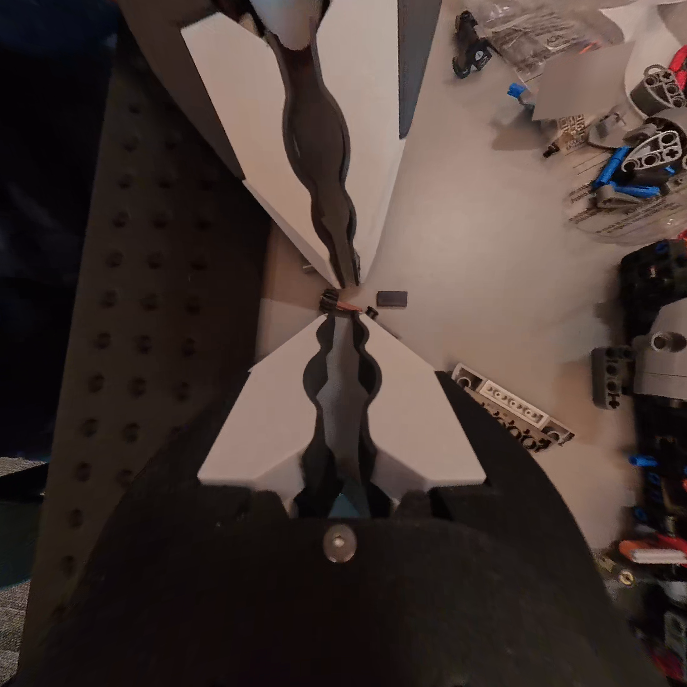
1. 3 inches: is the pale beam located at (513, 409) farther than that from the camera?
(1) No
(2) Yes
(2) Yes
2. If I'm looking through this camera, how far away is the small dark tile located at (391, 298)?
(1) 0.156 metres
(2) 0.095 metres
(1) 0.156 metres
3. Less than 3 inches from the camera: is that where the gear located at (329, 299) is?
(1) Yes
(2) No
(2) No
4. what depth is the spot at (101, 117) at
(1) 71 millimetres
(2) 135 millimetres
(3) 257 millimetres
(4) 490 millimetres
(3) 257 millimetres
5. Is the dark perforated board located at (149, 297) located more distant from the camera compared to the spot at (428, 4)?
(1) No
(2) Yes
(2) Yes
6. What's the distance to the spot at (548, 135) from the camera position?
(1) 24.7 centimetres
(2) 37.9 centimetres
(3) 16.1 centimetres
(3) 16.1 centimetres
